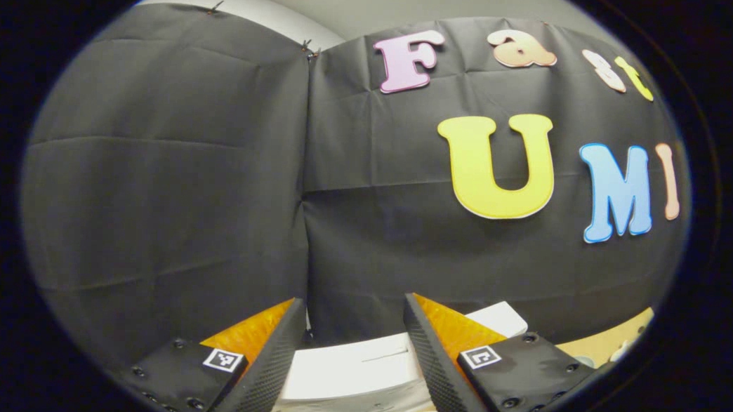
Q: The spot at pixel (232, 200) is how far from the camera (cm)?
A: 61.1 centimeters
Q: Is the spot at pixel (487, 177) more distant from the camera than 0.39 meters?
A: Yes
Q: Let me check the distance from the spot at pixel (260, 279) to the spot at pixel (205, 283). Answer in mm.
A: 200 millimeters
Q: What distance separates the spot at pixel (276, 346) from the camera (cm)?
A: 8.2 centimeters
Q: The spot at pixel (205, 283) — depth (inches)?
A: 19.7 inches
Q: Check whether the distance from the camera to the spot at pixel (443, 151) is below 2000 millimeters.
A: Yes
